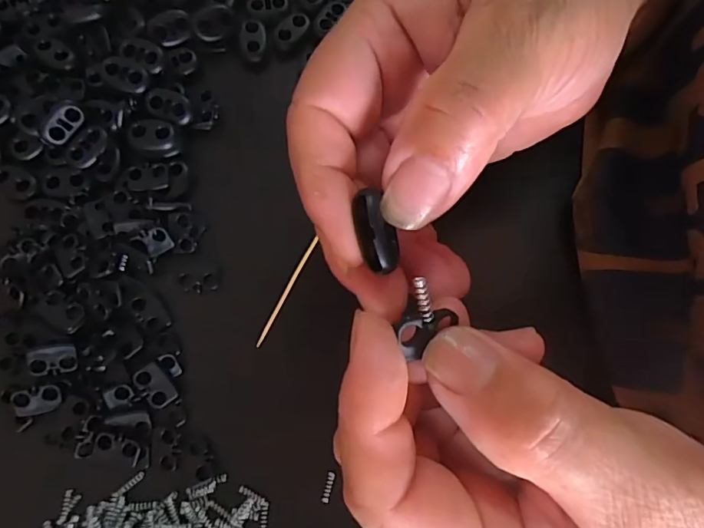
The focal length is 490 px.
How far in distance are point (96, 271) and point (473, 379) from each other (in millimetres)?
163

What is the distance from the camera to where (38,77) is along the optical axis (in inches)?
8.75

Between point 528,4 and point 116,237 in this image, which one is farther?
point 116,237

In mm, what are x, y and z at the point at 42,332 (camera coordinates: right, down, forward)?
(-125, 28, 199)

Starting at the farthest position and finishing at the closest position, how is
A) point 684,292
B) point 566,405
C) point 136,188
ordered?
1. point 136,188
2. point 684,292
3. point 566,405

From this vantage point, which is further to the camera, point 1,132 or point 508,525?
point 1,132

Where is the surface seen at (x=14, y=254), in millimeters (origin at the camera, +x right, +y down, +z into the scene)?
(-143, -4, 208)

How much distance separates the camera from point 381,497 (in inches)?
4.05

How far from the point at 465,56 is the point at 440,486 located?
0.099 metres

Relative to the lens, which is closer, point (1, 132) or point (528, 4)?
point (528, 4)

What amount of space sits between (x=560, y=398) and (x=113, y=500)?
6.91 inches

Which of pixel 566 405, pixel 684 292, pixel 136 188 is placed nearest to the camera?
pixel 566 405

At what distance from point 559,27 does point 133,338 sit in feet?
0.607

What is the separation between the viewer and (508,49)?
114 mm

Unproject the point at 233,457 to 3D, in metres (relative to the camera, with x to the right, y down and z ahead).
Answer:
(-0.048, 0.078, 0.200)

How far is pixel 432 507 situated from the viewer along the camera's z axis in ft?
0.341

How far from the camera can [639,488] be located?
0.103 meters

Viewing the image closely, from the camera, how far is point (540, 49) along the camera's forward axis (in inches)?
4.52

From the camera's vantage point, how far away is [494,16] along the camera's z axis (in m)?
0.120

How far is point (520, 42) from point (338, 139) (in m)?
0.048

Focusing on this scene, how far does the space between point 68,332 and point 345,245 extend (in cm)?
14.2

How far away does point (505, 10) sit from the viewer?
12.0cm

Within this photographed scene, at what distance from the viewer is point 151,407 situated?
198mm
